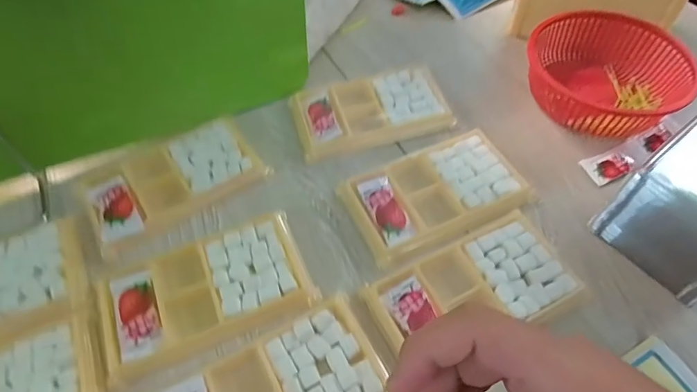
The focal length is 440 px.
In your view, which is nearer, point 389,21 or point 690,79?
point 690,79

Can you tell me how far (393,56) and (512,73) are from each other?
12.1 centimetres

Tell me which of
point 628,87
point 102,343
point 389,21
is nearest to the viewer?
point 102,343

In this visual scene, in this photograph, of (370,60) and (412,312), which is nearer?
(412,312)

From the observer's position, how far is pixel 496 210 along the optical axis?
1.071 feet

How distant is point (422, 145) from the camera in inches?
14.91

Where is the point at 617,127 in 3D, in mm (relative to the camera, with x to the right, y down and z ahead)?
(225, -57, 364)

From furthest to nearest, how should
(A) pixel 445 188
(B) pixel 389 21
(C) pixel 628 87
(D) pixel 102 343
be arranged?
(B) pixel 389 21 > (C) pixel 628 87 > (A) pixel 445 188 > (D) pixel 102 343

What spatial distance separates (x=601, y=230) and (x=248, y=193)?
268 mm

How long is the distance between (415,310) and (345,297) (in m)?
0.048

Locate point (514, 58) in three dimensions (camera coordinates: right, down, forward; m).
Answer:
(0.173, -0.143, 0.454)

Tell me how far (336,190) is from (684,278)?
24.5 centimetres

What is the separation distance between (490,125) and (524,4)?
152 mm

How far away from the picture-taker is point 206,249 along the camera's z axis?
31.0 centimetres

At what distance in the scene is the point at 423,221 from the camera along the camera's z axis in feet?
1.055

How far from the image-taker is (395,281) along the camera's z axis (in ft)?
0.965

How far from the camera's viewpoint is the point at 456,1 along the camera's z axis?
0.501m

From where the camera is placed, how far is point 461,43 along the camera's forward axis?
475 millimetres

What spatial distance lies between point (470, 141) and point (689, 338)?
0.199 metres

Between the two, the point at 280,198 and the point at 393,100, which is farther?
the point at 393,100

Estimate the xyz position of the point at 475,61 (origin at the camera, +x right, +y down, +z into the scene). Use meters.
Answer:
(0.133, -0.140, 0.456)

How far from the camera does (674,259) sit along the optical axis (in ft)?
0.923

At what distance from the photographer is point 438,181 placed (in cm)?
34.3
